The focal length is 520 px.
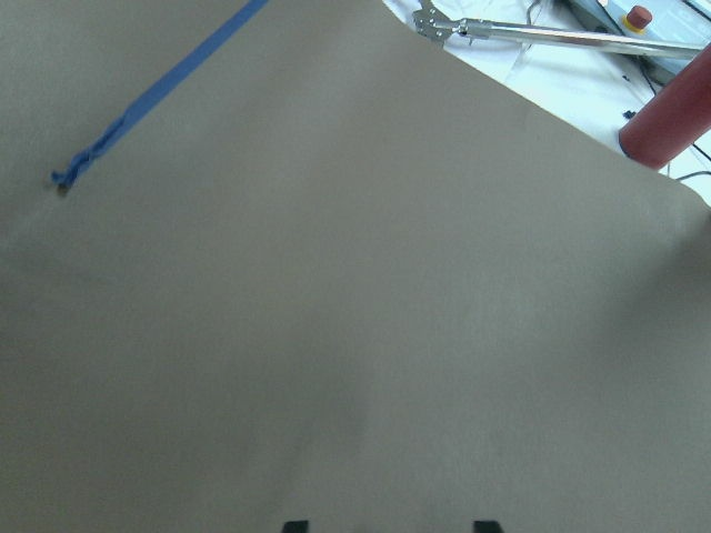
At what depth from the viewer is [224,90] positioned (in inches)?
12.27

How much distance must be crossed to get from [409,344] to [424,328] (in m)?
0.014

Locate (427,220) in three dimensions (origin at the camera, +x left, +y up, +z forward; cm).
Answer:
(-4.3, 2.9, 31.0)

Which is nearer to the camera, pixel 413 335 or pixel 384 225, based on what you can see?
pixel 413 335

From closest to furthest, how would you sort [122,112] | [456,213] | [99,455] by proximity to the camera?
[99,455] → [122,112] → [456,213]

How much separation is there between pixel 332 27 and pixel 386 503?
31.9 centimetres

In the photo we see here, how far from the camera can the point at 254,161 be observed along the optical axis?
291mm

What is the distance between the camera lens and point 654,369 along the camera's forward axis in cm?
30.5

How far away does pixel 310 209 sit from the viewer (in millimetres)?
287

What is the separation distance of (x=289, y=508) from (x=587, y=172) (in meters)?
0.314

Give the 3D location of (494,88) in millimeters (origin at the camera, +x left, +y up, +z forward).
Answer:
(-108, 141, 402)

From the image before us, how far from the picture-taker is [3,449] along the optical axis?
0.615 feet

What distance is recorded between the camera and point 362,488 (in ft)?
0.720

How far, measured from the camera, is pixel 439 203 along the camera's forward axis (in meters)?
0.320

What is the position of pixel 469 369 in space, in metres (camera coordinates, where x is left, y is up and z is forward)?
(-0.058, -0.051, 0.266)

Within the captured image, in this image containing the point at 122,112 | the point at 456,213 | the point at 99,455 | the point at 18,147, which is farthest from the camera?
the point at 456,213

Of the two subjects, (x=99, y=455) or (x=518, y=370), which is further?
(x=518, y=370)

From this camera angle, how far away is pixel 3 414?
193mm

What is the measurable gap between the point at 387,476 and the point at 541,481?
7.9 cm

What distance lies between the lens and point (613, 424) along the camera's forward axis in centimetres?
27.6

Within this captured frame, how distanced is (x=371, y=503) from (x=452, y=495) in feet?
0.126

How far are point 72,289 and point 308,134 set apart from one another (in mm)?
159

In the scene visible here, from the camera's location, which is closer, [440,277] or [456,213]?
[440,277]
